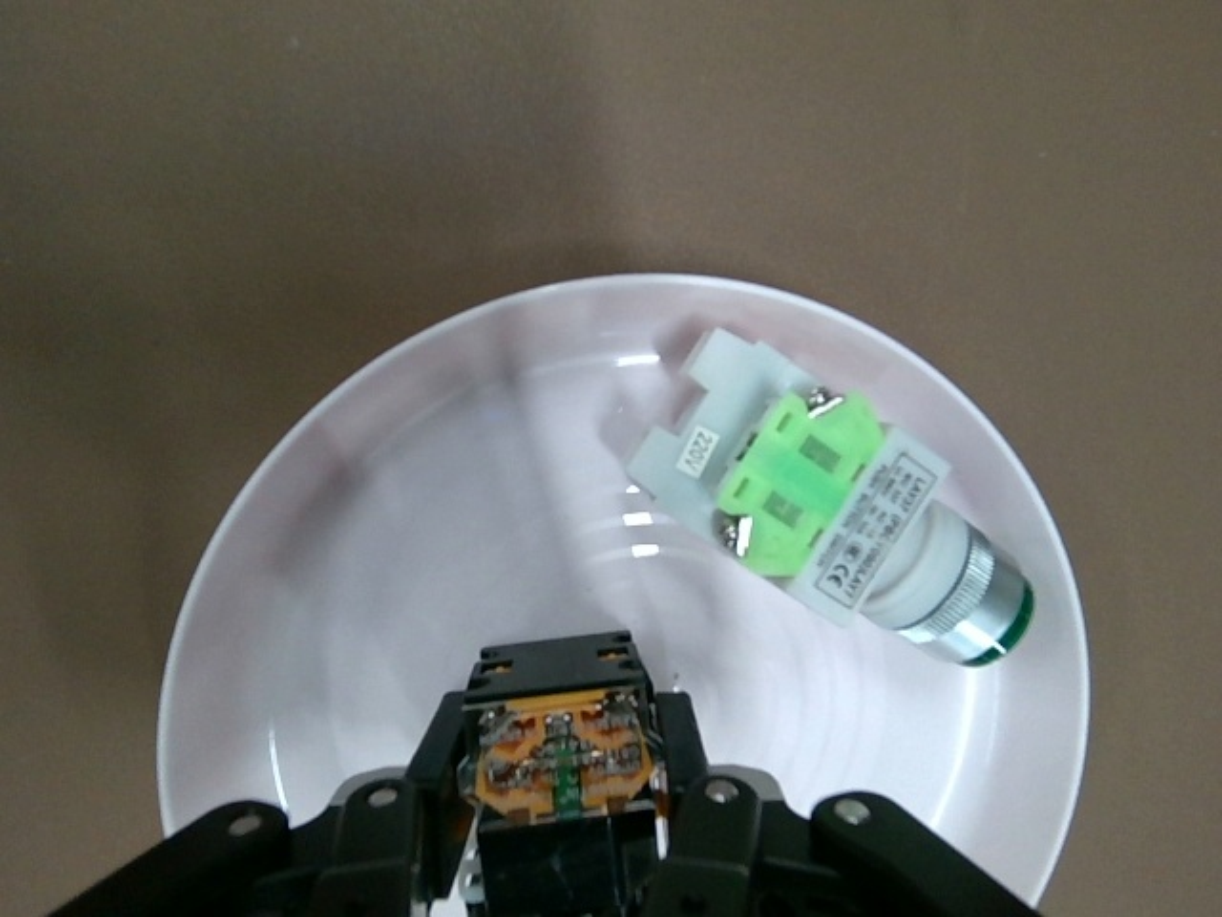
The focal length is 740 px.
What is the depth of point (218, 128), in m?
0.138
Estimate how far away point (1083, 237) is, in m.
0.164
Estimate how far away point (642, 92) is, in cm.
14.7
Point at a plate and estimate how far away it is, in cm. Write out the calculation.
Pixel: (447, 511)
Edge pixels: (214, 535), (1078, 606)
Size in pixels = √((1078 - 214)² + (606 - 535)²) = 867 px
Physical size ≈ 16.9 cm
Distance from the camera = focal length · physical size / size in pixels = 740 · 16.9 / 867 = 14.4 cm
